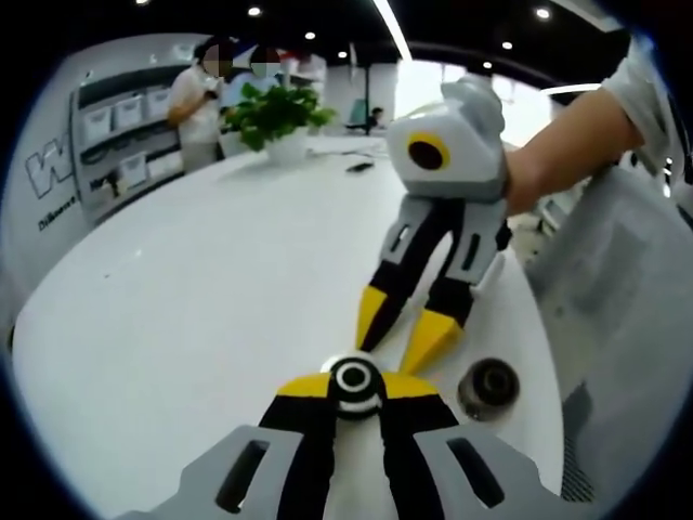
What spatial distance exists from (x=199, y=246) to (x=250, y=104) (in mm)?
554

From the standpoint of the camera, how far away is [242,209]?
38.0 centimetres

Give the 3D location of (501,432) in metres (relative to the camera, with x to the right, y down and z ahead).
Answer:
(0.096, 0.107, 0.096)

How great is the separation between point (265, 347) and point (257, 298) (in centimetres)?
5.7

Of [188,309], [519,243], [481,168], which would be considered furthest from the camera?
[519,243]

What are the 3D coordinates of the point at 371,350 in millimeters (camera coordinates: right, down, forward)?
(13, 59, 155)

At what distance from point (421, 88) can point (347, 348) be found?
5391 mm

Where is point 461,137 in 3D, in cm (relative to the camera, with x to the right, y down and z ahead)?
(6.1, -7.4, 10.5)

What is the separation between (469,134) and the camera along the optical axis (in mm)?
104

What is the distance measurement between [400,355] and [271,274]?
0.15 m

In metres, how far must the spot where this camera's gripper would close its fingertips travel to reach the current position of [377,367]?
0.02

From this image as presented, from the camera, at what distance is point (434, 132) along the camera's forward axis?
0.362ft

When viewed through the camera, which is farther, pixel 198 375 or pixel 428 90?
pixel 428 90

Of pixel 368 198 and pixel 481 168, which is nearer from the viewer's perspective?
pixel 481 168

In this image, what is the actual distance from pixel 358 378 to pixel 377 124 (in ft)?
16.27

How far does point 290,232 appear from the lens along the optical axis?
0.30m

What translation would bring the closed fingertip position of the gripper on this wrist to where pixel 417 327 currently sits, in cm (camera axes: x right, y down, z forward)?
(3.4, -2.3, 1.2)

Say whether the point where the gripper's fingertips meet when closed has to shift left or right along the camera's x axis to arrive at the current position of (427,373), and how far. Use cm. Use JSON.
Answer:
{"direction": "right", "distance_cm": 4.7}

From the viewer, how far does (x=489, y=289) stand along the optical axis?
208mm

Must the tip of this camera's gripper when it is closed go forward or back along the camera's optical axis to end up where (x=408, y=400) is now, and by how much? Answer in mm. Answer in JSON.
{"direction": "back", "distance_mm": 38}

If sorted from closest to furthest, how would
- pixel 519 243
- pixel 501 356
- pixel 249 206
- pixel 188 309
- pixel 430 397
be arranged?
pixel 430 397 < pixel 501 356 < pixel 188 309 < pixel 249 206 < pixel 519 243

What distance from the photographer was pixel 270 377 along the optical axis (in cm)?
13.7

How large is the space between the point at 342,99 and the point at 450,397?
526.5cm

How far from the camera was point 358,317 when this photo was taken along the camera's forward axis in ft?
0.52

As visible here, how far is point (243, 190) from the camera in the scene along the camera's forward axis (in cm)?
48.8

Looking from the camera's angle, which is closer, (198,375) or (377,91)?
(198,375)

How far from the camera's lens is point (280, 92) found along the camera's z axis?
53.7 centimetres
